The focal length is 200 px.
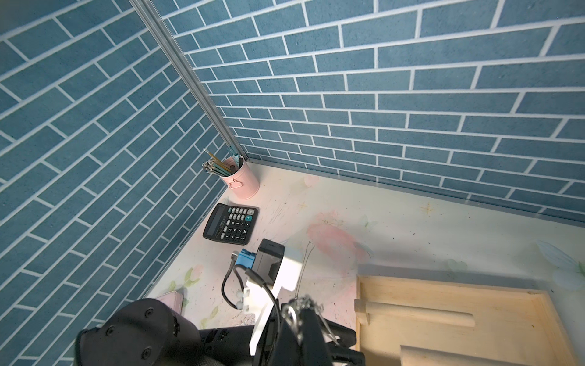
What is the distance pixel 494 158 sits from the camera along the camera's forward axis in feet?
1.34

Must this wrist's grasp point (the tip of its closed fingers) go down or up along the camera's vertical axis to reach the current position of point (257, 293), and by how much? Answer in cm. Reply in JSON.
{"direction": "down", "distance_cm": 4.4}

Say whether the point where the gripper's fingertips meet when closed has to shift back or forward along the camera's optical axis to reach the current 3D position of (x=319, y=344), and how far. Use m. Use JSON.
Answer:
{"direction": "back", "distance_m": 0.028}

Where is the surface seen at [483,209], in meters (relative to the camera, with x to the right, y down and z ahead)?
(0.442, 0.042, 0.481)

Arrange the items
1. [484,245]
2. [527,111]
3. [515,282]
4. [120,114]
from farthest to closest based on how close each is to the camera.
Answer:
[120,114] > [484,245] > [515,282] > [527,111]

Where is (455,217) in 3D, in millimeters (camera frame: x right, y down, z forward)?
(381, 62, 487)

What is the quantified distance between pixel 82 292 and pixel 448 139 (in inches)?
37.39

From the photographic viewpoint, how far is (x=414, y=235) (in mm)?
490

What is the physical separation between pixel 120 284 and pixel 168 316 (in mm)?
640

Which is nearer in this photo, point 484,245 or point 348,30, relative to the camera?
point 348,30

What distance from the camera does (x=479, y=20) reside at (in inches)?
11.14

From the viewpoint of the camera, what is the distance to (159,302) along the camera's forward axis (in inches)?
6.55

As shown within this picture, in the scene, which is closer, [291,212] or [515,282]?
[515,282]

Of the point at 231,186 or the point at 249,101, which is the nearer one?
the point at 249,101

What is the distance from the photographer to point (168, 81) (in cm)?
60.5

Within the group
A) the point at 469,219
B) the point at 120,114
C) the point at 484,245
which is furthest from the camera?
the point at 120,114

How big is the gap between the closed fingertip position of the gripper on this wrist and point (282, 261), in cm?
9.7

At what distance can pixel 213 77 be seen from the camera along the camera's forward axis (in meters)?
0.62

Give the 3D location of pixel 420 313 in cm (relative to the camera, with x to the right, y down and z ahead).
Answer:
(17.5, 16.0, 28.6)

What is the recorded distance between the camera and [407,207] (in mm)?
535

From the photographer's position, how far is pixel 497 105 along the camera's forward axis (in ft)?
1.13

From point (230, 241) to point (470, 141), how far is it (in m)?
0.63

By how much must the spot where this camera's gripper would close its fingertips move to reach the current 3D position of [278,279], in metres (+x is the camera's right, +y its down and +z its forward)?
(-0.017, 0.028, 0.099)

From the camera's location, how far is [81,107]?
46.7 cm

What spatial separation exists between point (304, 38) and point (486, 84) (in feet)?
1.06

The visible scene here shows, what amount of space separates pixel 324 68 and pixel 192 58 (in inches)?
16.48

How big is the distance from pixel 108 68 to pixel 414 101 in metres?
0.70
